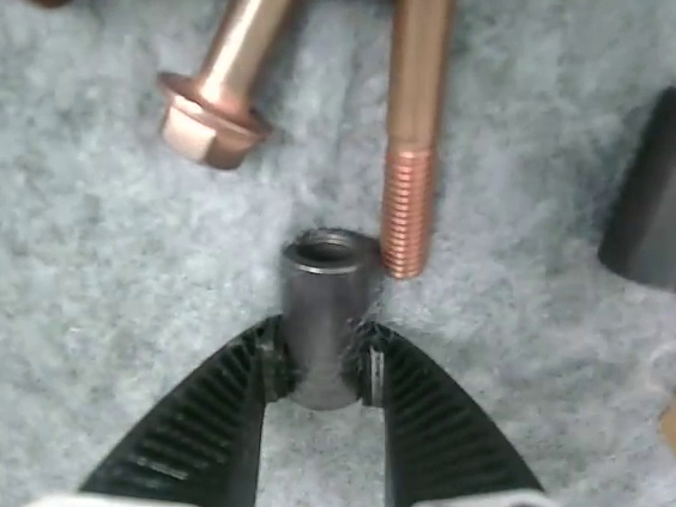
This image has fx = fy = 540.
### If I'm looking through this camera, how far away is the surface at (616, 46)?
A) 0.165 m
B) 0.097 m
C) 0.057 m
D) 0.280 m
B

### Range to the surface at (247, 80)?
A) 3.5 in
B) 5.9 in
A

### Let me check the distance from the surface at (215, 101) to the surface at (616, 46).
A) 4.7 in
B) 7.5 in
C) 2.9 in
C

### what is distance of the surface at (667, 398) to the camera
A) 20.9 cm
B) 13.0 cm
B

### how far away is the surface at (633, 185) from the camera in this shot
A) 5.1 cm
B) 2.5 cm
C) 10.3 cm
C

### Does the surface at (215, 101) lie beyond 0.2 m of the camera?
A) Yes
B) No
B

